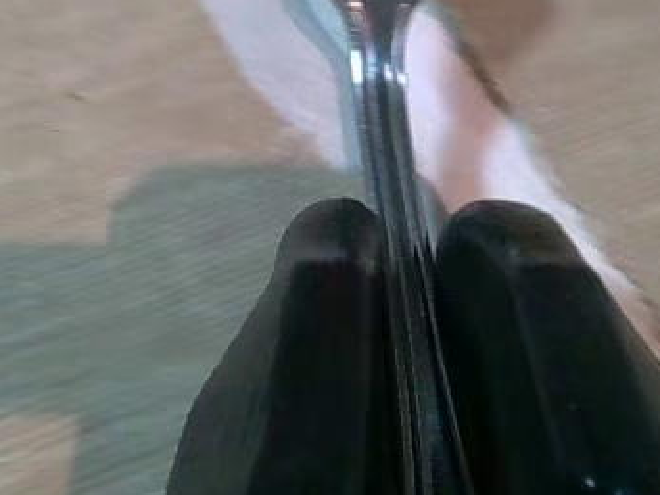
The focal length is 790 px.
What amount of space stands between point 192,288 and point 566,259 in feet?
0.20

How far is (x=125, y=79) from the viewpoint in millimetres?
141

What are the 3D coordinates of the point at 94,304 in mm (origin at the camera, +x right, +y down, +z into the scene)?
(-35, 8, 119)

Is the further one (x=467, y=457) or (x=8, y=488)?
(x=8, y=488)

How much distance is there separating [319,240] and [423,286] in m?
0.02

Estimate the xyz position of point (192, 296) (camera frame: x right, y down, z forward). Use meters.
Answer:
(-0.020, 0.007, 0.118)

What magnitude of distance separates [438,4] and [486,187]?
4.5cm

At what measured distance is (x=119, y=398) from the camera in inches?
4.36

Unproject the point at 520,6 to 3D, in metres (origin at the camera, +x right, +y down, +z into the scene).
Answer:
(0.038, -0.048, 0.151)

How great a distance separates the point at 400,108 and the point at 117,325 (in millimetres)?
53

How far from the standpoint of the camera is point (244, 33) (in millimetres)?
145

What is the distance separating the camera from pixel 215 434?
67 mm

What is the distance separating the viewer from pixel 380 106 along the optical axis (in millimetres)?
119

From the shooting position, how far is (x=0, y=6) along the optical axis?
0.491ft

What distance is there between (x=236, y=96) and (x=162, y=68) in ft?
0.05

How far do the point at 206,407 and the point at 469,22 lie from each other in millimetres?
103

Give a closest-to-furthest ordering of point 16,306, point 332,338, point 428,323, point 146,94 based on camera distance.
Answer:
point 332,338
point 428,323
point 16,306
point 146,94

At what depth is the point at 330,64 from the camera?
140mm

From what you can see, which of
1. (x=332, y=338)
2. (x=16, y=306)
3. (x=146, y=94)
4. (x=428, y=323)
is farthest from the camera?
(x=146, y=94)

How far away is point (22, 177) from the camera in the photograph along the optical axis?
0.13 metres

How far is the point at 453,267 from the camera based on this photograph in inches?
3.48

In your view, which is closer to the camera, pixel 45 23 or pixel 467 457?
pixel 467 457
